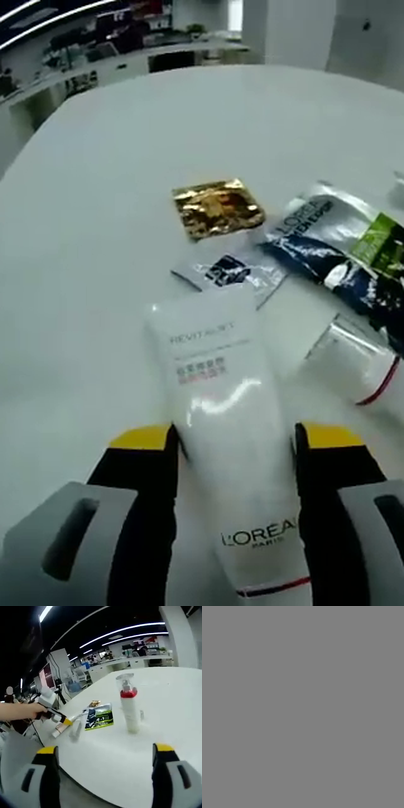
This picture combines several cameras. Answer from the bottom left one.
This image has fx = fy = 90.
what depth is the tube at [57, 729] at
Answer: 34.6 centimetres
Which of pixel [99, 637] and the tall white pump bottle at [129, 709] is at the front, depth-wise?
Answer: the tall white pump bottle at [129, 709]
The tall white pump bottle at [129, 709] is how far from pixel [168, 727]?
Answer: 14.3 centimetres
